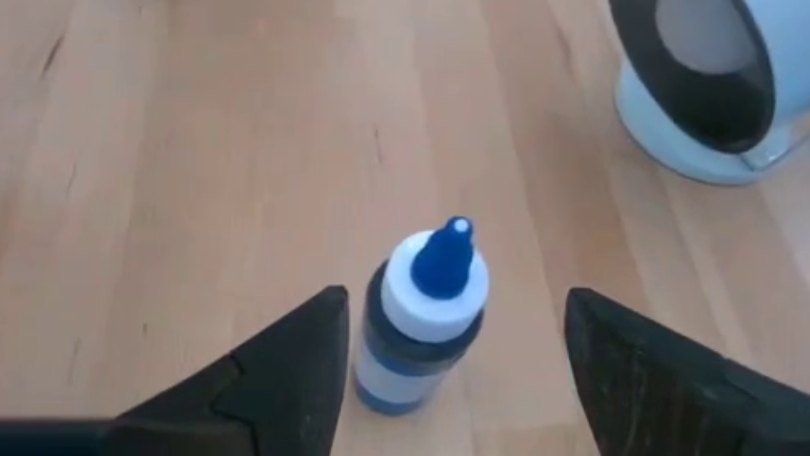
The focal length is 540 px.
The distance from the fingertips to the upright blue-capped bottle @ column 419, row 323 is 0.028 metres.
